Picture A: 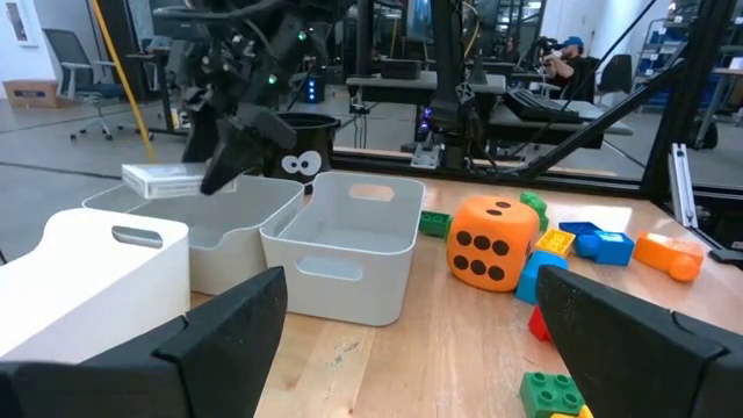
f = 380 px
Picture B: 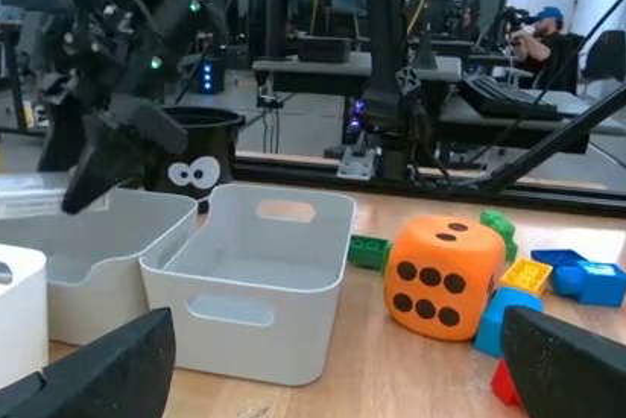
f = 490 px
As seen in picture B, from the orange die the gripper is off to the left.
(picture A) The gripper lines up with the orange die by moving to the right.
